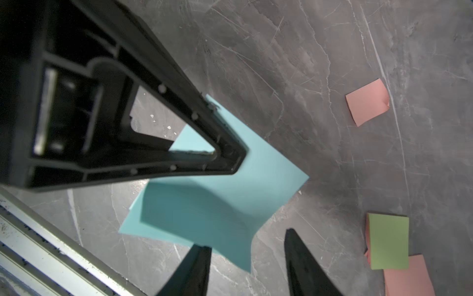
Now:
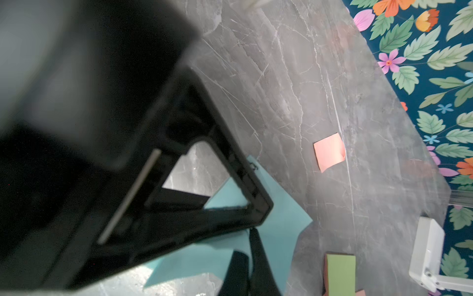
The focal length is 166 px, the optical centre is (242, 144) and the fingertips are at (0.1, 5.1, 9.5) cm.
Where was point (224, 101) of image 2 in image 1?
[240, 66]
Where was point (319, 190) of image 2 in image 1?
[356, 146]
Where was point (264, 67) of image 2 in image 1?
[280, 21]
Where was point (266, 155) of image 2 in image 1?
[289, 113]
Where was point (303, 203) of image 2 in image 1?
[336, 160]
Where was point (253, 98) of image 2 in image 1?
[270, 56]
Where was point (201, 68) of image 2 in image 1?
[214, 38]
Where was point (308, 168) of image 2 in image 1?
[339, 123]
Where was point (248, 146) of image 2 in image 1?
[269, 106]
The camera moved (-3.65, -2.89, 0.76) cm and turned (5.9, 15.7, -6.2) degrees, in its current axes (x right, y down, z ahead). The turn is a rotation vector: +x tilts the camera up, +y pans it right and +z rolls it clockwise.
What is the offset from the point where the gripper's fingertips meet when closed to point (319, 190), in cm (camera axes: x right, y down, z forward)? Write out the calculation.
Match in image 1: (356, 146)
Lens distortion: small
Corrected for the turn = (356, 146) rotated by (-5.9, -15.7, 6.2) degrees = (298, 170)
Parallax in x = 298 - 319 = -21 px
Pixels from centre = 298 - 242 = 56 px
Depth = (focal length × move right - pixels from centre × move ahead) / parallax = (166 × (-3.65) - 56 × 0.76) / (-21) = (-605.9 - 42.56) / (-21) = -648.46 / (-21) = 30.9 cm
Right of the camera ≈ 14.2 cm
Down from the camera ≈ 8.0 cm
From the fingertips = (right, down, depth) - fingertips = (14.2, 8.0, 30.9) - (0.1, 5.1, 9.5) = (14.1, 2.9, 21.4) cm
Between the fingers? no
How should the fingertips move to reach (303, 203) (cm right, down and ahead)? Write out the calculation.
Match in image 1: (336, 160)
Lens distortion: small
Corrected for the turn = (336, 160) rotated by (-5.9, -15.7, 6.2) degrees = (281, 182)
Parallax in x = 281 - 303 = -22 px
Pixels from centre = 281 - 242 = 39 px
Depth = (focal length × move right - pixels from centre × move ahead) / parallax = (166 × (-3.65) - 39 × 0.76) / (-22) = (-605.9 - 29.64) / (-22) = -635.54 / (-22) = 28.9 cm
Right of the camera ≈ 10.6 cm
Down from the camera ≈ 9.5 cm
From the fingertips = (right, down, depth) - fingertips = (10.6, 9.5, 28.9) - (0.1, 5.1, 9.5) = (10.5, 4.4, 19.4) cm
Between the fingers? no
